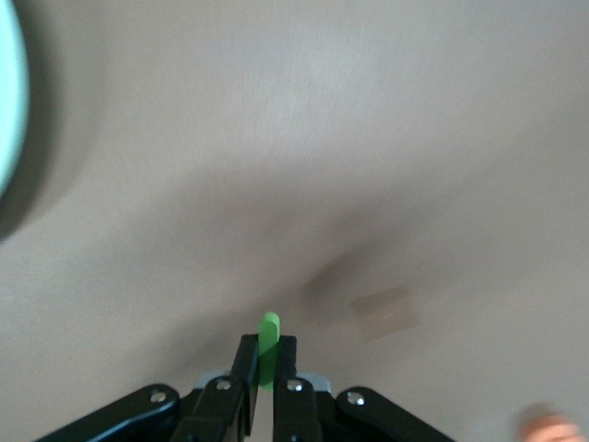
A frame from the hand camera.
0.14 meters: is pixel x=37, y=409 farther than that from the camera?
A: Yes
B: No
A: Yes
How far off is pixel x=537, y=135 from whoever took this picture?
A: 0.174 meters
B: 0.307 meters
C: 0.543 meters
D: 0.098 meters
A: 0.174 meters
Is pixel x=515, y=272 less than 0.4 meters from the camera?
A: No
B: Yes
B: Yes
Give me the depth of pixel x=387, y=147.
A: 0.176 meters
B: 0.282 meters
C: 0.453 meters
A: 0.176 meters
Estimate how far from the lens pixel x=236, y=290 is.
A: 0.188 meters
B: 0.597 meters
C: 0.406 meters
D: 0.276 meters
A: 0.188 meters
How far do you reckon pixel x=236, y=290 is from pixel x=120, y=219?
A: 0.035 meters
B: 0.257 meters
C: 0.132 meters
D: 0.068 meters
D: 0.068 meters
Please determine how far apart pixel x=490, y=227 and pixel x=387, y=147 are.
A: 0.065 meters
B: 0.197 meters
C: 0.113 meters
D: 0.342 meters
A: 0.065 meters
